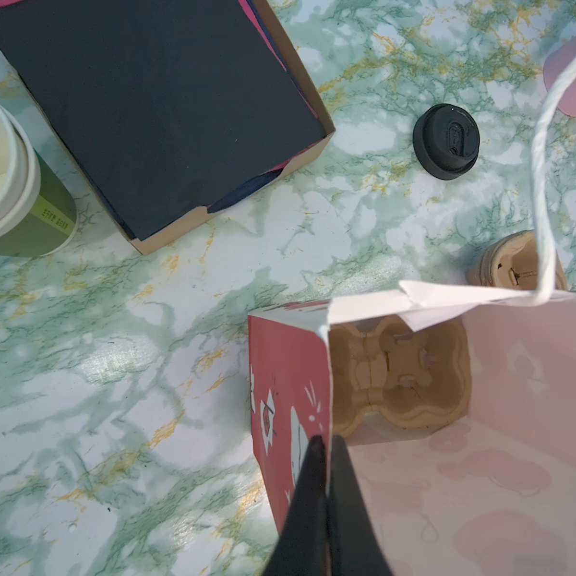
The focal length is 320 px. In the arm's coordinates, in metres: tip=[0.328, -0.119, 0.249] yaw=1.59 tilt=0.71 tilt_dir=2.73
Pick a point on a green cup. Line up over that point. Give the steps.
Green cup: at (48, 214)
Spot straight below the gripper: (288, 421)
Gap right in the picture ≈ -0.138 m
Gap up in the picture ≈ 0.107 m
Picture right, in the arm's axes = (cos(yaw), sin(yaw)) = (cos(1.59), sin(1.59)) = (-0.019, 1.000)
Picture up, in the arm's axes = (-sin(yaw), cos(yaw)) = (-1.000, -0.019)
Move = gap right × picture right + gap up × picture up = -0.138 × (-0.019, 1.000) + 0.107 × (-1.000, -0.019) = (-0.104, -0.140) m
Target = tip + move = (0.328, -0.119) + (-0.104, -0.140) = (0.224, -0.259) m
Length of the move = √((-0.104)² + (-0.140)²) = 0.174 m
Lined up already (within 0.02 m)? 0.174 ≥ 0.02, so no
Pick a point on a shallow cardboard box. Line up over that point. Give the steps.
Shallow cardboard box: at (320, 144)
Spot straight below the gripper: (288, 421)
Gap right in the picture ≈ 0.071 m
Gap up in the picture ≈ 0.207 m
Picture right, in the arm's axes = (cos(yaw), sin(yaw)) = (cos(1.59), sin(1.59)) = (-0.019, 1.000)
Picture up, in the arm's axes = (-sin(yaw), cos(yaw)) = (-1.000, -0.019)
Move = gap right × picture right + gap up × picture up = 0.071 × (-0.019, 1.000) + 0.207 × (-1.000, -0.019) = (-0.208, 0.067) m
Target = tip + move = (0.328, -0.119) + (-0.208, 0.067) = (0.120, -0.052) m
Length of the move = √((-0.208)² + 0.067²) = 0.219 m
Lined up already (within 0.02 m)? 0.219 ≥ 0.02, so no
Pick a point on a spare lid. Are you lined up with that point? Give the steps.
Spare lid: at (446, 140)
Spot straight below the gripper: (288, 421)
Gap right in the picture ≈ 0.241 m
Gap up in the picture ≈ 0.247 m
Picture right, in the arm's axes = (cos(yaw), sin(yaw)) = (cos(1.59), sin(1.59)) = (-0.019, 1.000)
Picture up, in the arm's axes = (-sin(yaw), cos(yaw)) = (-1.000, -0.019)
Move = gap right × picture right + gap up × picture up = 0.241 × (-0.019, 1.000) + 0.247 × (-1.000, -0.019) = (-0.252, 0.236) m
Target = tip + move = (0.328, -0.119) + (-0.252, 0.236) = (0.076, 0.117) m
Length of the move = √((-0.252)² + 0.236²) = 0.345 m
Lined up (within 0.02 m)? 0.345 ≥ 0.02, so no
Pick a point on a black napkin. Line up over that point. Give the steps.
Black napkin: at (152, 100)
Spot straight below the gripper: (288, 421)
Gap right in the picture ≈ -0.083 m
Gap up in the picture ≈ 0.213 m
Picture right, in the arm's axes = (cos(yaw), sin(yaw)) = (cos(1.59), sin(1.59)) = (-0.019, 1.000)
Picture up, in the arm's axes = (-sin(yaw), cos(yaw)) = (-1.000, -0.019)
Move = gap right × picture right + gap up × picture up = -0.083 × (-0.019, 1.000) + 0.213 × (-1.000, -0.019) = (-0.211, -0.087) m
Target = tip + move = (0.328, -0.119) + (-0.211, -0.087) = (0.117, -0.206) m
Length of the move = √((-0.211)² + (-0.087)²) = 0.228 m
Lined up already (within 0.02 m)? 0.228 ≥ 0.02, so no
